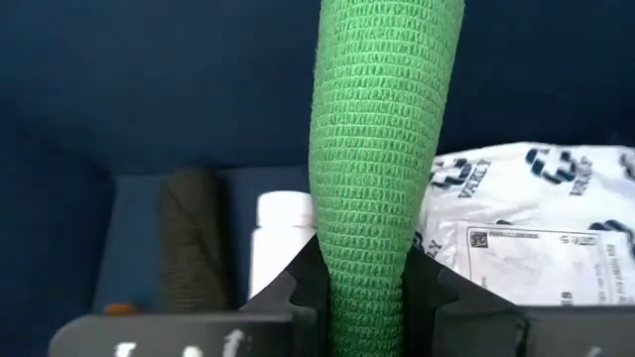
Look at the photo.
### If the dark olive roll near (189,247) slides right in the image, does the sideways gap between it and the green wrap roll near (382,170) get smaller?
Yes

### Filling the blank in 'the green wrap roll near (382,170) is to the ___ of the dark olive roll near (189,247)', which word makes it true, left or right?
Right

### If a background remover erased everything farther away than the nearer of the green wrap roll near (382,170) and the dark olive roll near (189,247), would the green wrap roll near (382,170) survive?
Yes

